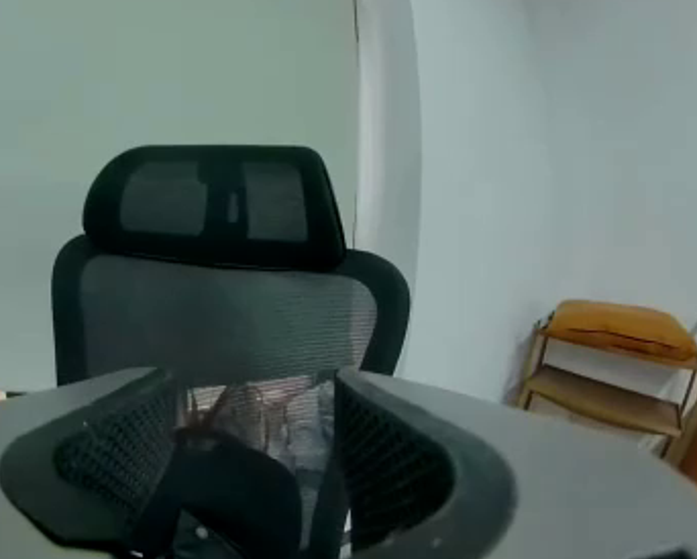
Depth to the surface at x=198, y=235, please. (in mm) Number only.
394
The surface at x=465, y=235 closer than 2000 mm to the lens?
Yep
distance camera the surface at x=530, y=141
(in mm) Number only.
1306
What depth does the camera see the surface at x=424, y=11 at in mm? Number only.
740
